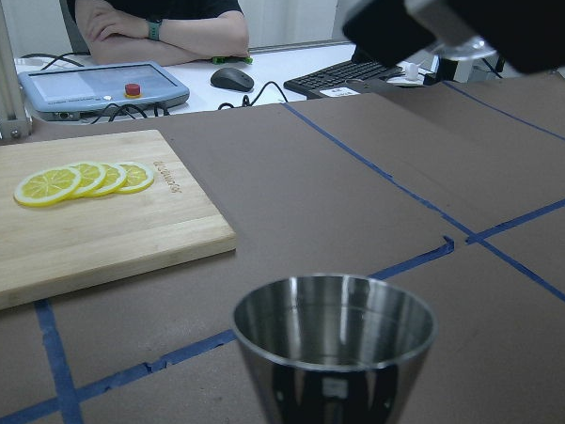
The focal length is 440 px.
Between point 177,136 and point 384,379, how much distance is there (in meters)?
0.519

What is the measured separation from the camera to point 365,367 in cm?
10.9

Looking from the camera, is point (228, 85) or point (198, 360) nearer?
point (198, 360)

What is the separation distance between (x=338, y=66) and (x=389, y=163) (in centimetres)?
77.5

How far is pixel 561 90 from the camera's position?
1.007 meters

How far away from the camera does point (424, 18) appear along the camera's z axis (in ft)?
0.435

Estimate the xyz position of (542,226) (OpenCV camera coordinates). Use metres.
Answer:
(0.297, 0.016, 0.493)

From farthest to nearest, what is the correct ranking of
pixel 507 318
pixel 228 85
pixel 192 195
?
pixel 228 85 → pixel 192 195 → pixel 507 318

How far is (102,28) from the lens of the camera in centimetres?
108.1

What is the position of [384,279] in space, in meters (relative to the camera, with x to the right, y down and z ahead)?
(0.090, 0.060, 0.386)

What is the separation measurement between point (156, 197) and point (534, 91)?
36.03 inches

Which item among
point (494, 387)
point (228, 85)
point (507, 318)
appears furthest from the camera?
point (228, 85)

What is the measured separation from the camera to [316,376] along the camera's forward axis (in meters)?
0.110

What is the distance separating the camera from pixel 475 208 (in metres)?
0.509

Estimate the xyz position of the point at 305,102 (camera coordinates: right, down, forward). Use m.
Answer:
(0.038, -0.184, 0.741)

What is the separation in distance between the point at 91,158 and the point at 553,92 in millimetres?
988

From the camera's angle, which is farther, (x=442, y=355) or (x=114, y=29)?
(x=114, y=29)

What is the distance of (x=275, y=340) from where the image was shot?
14.5 cm

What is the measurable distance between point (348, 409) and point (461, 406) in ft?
0.710

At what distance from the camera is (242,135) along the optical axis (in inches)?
23.92

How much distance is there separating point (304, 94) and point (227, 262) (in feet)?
2.565

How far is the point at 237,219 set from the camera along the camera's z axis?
0.440m

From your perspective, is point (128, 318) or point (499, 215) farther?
point (499, 215)
